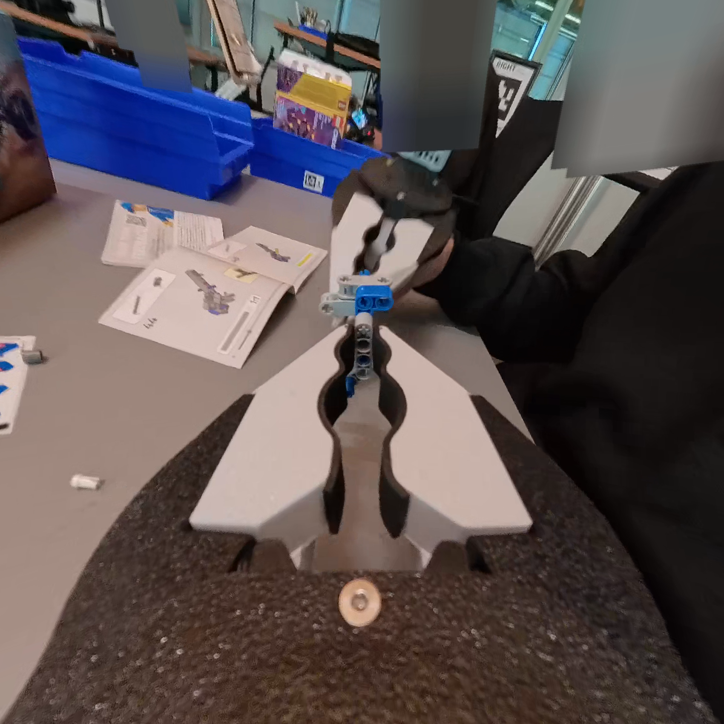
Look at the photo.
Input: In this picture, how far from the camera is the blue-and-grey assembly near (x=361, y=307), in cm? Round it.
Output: roughly 14 cm
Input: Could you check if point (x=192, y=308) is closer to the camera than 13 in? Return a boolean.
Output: true
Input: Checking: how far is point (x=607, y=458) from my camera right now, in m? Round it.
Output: roughly 0.23 m
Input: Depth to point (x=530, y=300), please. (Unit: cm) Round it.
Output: roughly 36 cm
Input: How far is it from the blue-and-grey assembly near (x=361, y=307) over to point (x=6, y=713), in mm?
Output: roughly 173 mm
